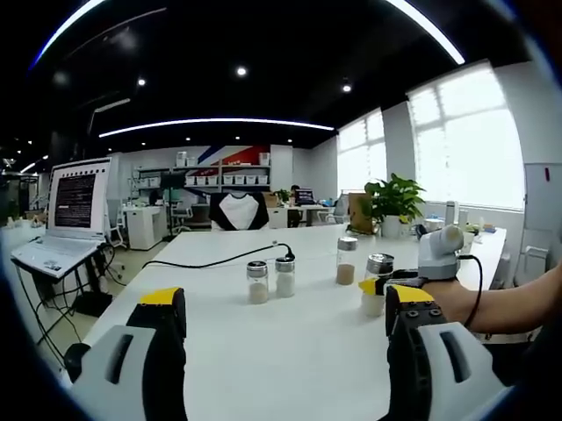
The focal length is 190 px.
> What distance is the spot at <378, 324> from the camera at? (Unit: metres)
0.26 meters.
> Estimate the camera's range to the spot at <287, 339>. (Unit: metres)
0.25 meters.
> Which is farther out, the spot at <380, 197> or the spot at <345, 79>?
The spot at <345, 79>.
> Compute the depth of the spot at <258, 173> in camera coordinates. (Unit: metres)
5.30 meters.
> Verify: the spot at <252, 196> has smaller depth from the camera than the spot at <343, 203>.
Yes.
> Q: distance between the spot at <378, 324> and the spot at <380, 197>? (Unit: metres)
0.80 meters.
